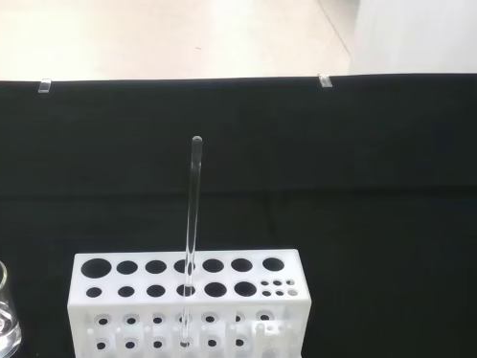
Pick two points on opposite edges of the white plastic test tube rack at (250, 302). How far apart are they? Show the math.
Actual size ≈ 22.7 cm
Edges: (70, 321), (308, 316)
Size in pixels = √((308 − 70)² + (321 − 316)²) = 238 px
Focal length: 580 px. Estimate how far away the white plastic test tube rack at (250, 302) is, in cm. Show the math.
Depth = focal length × actual size ÷ size in pixels = 580 × 22.7 ÷ 238 = 55.3 cm
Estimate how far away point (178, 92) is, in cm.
102.7
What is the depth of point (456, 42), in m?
1.231
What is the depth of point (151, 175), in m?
0.843
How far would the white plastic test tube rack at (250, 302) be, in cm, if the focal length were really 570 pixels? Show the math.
Depth = focal length × actual size ÷ size in pixels = 570 × 22.7 ÷ 238 = 54.4 cm
